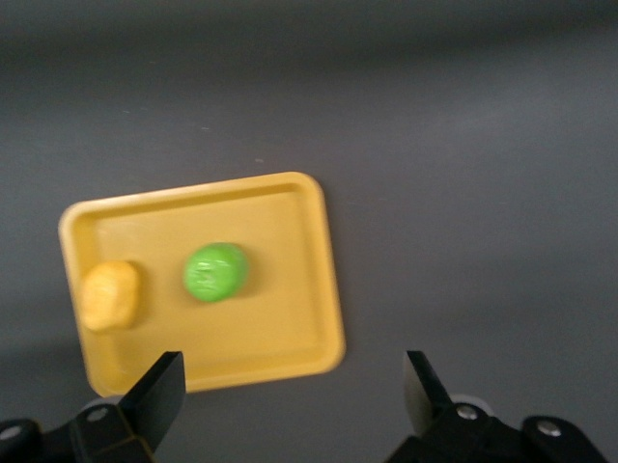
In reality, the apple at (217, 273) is 8 cm wide.
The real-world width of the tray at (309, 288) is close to 34 cm.
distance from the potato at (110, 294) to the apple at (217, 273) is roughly 13 cm
